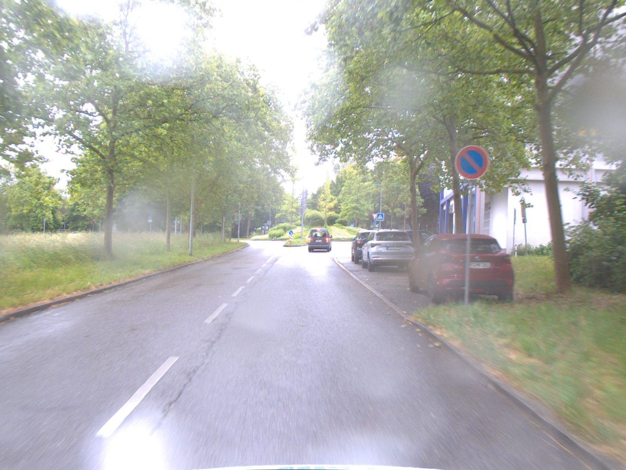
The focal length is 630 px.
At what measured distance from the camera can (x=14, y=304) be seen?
1137 centimetres

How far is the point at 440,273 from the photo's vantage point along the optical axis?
13387 millimetres

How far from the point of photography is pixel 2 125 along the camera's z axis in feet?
46.6

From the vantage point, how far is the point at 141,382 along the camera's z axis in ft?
20.9

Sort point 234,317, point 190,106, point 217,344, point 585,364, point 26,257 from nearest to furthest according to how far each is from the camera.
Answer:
point 585,364
point 217,344
point 234,317
point 26,257
point 190,106

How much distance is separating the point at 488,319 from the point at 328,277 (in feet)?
39.7

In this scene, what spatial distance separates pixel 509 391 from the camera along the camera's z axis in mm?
6208

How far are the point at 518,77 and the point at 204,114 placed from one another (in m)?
16.4

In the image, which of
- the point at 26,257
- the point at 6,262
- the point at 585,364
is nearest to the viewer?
the point at 585,364

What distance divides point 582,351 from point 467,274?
623cm

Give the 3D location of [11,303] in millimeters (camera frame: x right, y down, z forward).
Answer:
(-5467, 1186, 11304)

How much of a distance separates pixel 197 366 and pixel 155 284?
11.6 m

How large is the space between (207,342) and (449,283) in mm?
6211

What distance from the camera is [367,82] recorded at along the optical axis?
667 inches

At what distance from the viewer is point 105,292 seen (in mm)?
16173

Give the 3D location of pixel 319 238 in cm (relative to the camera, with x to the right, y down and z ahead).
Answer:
(50, 28, 5086)

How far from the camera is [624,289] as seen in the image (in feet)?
55.2

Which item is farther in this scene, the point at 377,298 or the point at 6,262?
the point at 6,262

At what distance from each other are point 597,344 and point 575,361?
138 centimetres

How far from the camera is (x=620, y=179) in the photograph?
20106 millimetres

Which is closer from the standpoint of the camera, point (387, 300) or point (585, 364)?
point (585, 364)

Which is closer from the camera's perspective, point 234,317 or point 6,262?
point 234,317

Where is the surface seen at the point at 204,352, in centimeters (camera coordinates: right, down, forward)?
(-138, 143, 804)
